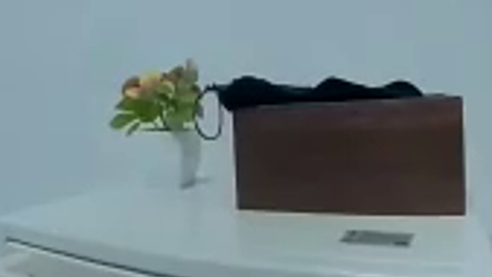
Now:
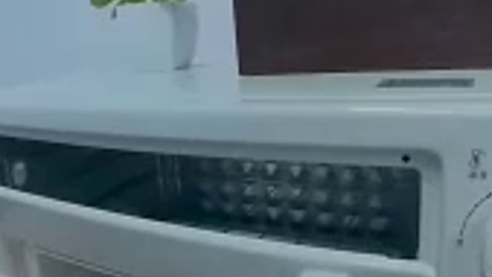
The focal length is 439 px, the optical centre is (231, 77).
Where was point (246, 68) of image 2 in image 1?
[242, 203]
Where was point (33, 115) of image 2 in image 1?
[76, 243]
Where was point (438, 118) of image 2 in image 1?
out of view
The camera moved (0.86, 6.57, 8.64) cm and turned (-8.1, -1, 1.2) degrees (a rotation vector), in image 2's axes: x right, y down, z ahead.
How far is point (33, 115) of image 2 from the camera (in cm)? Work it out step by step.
Match in image 1: (76, 243)
Lens distortion: too large to triangulate
Estimated depth ≈ 27.0 cm
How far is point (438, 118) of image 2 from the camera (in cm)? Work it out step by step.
Match in image 1: out of view, so can't triangulate
Estimated depth ≈ 16.1 cm
